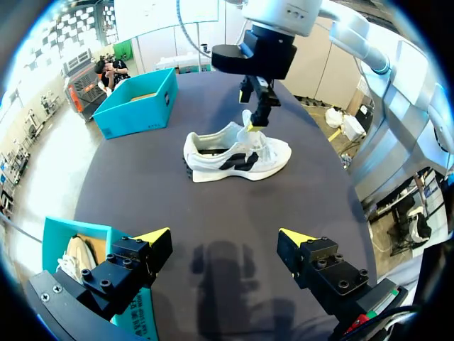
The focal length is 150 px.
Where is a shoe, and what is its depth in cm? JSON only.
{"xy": [237, 152], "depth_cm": 33.6}
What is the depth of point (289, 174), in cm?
40.7
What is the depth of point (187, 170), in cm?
40.8
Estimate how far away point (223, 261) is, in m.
0.279
